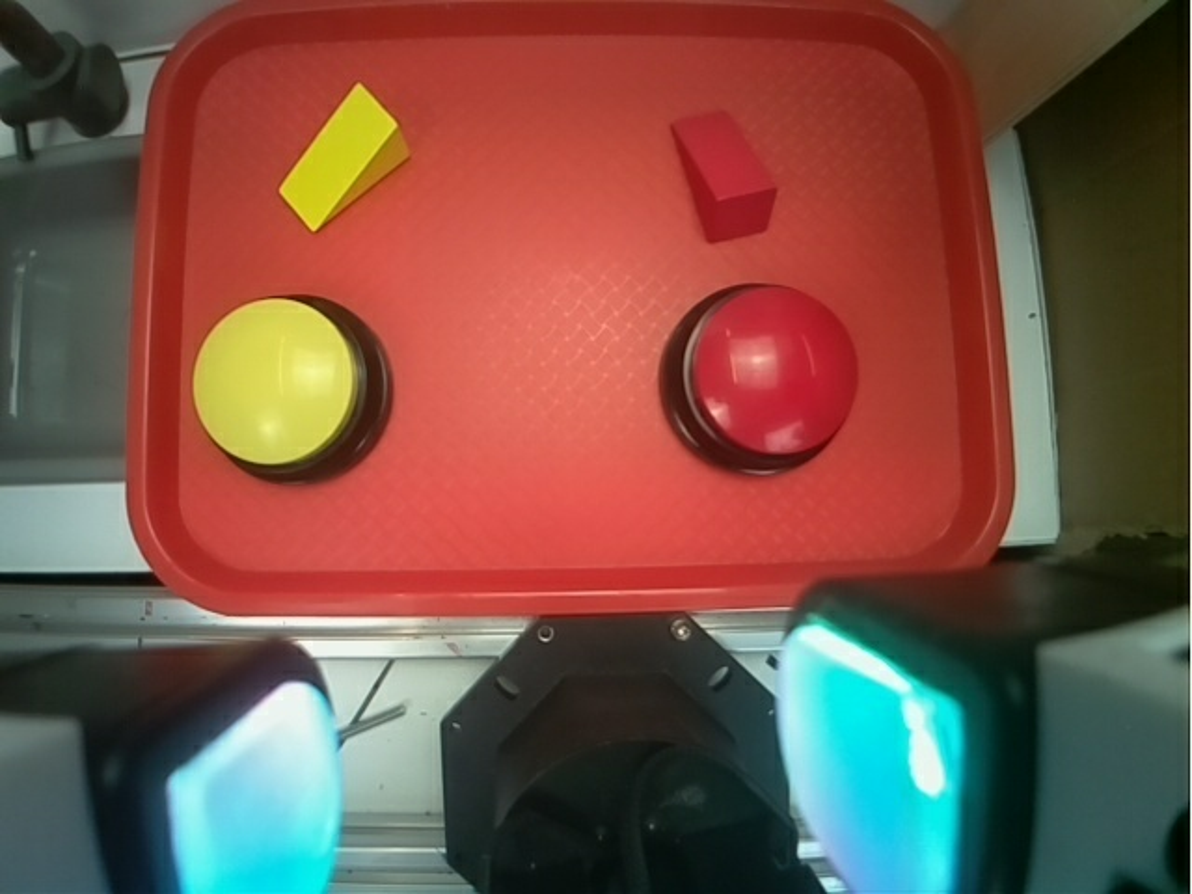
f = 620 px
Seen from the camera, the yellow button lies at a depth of 26 centimetres.
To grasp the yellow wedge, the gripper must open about 3 centimetres.
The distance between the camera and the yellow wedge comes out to 28 centimetres.
